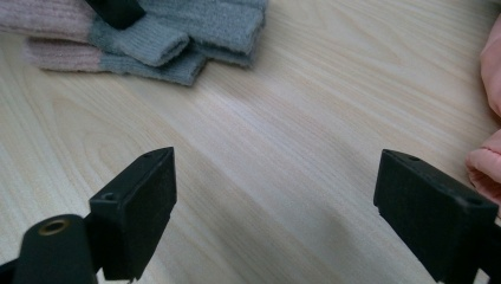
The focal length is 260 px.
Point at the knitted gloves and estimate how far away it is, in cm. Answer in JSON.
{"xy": [195, 30], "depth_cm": 15.4}
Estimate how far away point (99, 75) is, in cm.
16.9
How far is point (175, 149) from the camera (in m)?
0.141
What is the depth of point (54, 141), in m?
0.146
